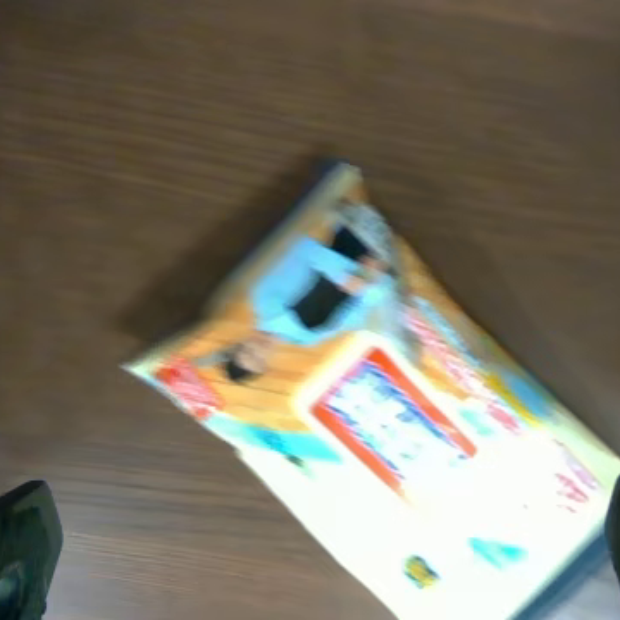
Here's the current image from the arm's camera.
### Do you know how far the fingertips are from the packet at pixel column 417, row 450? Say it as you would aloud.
Seven inches.

